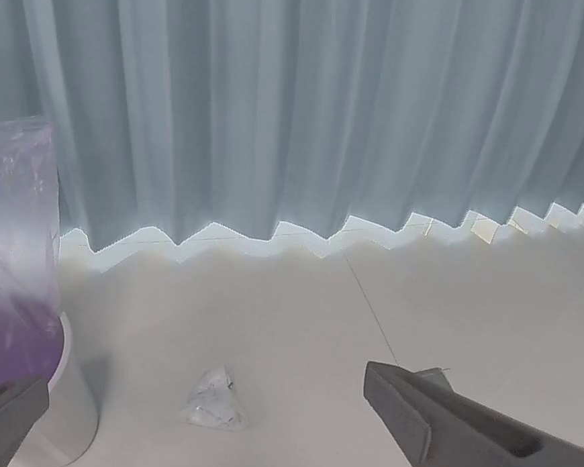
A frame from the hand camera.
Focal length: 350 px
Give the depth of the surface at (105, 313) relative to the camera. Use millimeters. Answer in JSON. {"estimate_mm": 668}
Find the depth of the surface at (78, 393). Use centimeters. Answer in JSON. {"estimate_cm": 40.2}
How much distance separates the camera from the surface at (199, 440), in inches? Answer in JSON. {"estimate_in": 20.1}
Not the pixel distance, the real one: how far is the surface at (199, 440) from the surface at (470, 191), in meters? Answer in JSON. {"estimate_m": 0.868}
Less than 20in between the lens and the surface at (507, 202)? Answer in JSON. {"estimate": false}
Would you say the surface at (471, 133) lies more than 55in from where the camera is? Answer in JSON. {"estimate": false}
